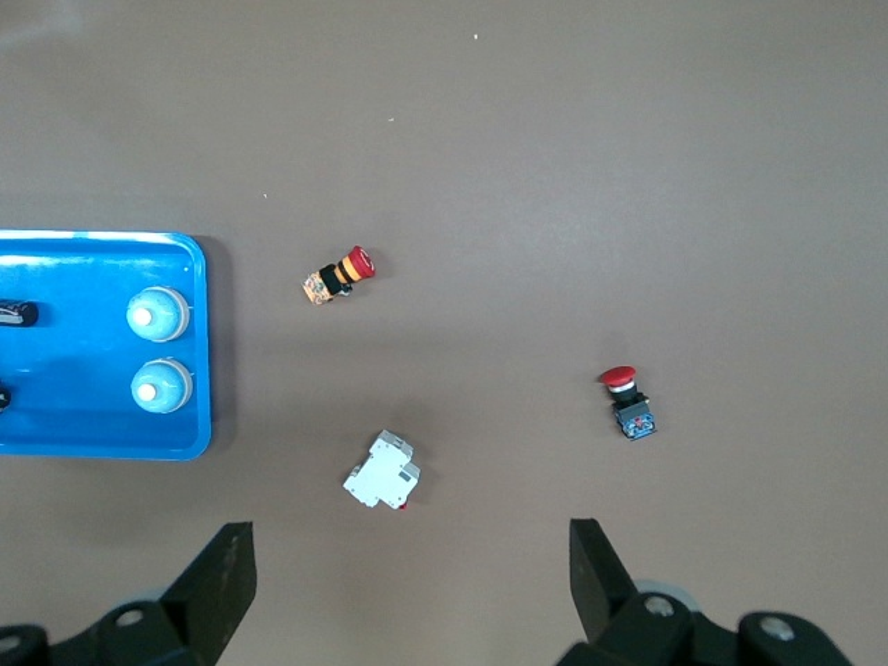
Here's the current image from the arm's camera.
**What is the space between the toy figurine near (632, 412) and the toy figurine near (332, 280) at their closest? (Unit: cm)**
28 cm

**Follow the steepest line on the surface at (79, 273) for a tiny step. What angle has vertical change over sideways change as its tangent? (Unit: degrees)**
1 deg

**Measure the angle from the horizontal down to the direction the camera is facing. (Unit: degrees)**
83 deg

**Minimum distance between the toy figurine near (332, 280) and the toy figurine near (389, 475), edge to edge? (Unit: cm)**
16 cm

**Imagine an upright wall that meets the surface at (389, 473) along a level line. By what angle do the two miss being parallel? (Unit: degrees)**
88 deg

